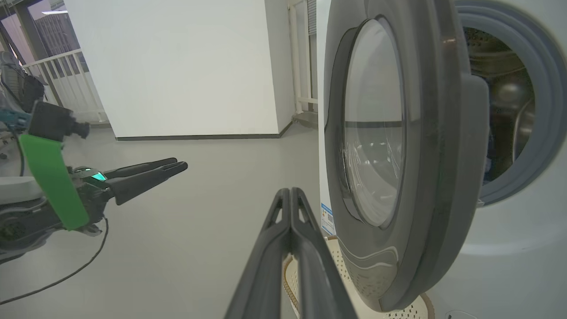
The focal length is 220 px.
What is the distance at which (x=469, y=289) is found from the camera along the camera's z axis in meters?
0.371

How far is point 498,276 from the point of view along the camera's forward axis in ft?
1.059

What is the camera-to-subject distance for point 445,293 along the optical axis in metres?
0.414

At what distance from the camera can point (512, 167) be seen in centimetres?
28.7

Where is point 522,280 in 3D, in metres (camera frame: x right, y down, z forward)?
(0.350, 0.176, 0.295)

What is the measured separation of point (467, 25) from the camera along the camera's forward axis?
11.11 inches

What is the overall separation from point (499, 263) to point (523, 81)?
26.8 centimetres

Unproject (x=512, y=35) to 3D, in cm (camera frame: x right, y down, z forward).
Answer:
(28.0, -15.3, 24.5)

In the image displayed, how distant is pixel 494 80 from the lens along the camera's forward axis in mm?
284

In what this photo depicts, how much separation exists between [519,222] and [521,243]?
30mm

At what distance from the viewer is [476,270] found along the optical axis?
1.152 ft

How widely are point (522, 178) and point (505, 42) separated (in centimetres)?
18.2

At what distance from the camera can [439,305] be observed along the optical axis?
1.423ft

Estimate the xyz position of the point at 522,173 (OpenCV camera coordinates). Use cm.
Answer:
(32.6, 1.8, 28.0)

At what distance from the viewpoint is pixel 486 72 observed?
0.950ft

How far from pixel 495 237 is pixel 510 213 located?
0.045 m
